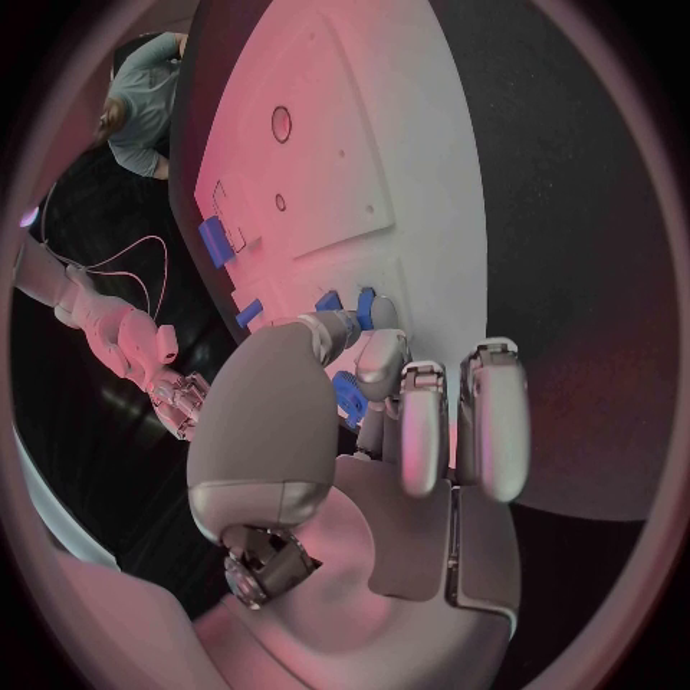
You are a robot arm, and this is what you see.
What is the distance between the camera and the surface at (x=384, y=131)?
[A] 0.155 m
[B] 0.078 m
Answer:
[B] 0.078 m
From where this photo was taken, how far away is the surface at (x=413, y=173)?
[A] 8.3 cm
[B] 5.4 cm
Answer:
[A] 8.3 cm
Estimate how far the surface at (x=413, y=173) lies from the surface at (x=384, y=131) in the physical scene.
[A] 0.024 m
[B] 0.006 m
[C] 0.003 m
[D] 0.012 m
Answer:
[A] 0.024 m
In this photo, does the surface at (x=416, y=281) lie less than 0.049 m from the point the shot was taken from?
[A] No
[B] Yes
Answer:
[A] No
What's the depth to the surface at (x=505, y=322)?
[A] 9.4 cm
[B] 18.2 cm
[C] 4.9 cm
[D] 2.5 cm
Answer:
[A] 9.4 cm
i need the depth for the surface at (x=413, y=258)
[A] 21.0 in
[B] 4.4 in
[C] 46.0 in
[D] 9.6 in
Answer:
[B] 4.4 in
